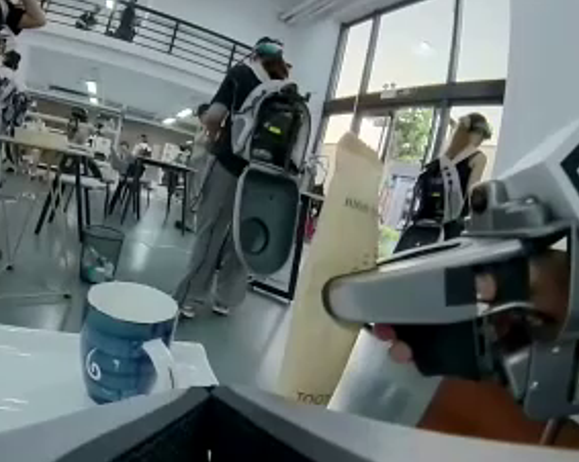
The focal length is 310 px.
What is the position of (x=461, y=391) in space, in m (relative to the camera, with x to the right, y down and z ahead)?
(0.450, 0.395, 0.715)

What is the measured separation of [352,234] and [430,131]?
4.524 m

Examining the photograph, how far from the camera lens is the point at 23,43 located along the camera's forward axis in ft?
11.440

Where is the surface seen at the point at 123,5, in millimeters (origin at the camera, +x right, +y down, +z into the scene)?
(-2823, -4267, 4417)

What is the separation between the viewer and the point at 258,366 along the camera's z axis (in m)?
1.236

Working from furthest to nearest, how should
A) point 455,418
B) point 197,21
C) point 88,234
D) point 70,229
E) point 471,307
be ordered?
1. point 197,21
2. point 70,229
3. point 88,234
4. point 455,418
5. point 471,307

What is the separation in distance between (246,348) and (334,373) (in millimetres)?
1271

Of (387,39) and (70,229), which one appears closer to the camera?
(70,229)

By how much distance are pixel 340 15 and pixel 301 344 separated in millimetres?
6955

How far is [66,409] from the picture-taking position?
174 mm

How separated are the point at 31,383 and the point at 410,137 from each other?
4805mm

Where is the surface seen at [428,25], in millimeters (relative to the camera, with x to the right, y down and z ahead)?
(2221, -3058, 4198)

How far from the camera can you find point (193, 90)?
550.0 cm

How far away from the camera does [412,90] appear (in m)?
4.282

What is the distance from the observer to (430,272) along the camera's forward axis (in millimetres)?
152

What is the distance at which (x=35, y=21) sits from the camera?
3.554ft

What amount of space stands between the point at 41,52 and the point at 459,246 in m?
6.436

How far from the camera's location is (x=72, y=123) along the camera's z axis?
13.498 ft

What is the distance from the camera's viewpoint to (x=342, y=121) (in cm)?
549.0

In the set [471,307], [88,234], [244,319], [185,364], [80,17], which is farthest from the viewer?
[80,17]

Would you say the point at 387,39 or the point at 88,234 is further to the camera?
the point at 387,39

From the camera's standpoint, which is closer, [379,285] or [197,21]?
[379,285]

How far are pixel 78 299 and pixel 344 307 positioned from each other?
140.0 cm
